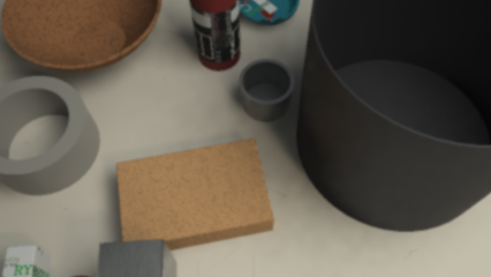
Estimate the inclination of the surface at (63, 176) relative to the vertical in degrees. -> 0
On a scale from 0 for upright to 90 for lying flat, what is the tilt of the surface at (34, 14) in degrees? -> 40
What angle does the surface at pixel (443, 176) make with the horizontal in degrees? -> 89
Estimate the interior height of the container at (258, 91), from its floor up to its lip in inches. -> 1.3
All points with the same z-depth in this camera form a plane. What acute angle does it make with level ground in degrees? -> 29
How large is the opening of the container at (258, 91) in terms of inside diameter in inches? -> 1.9
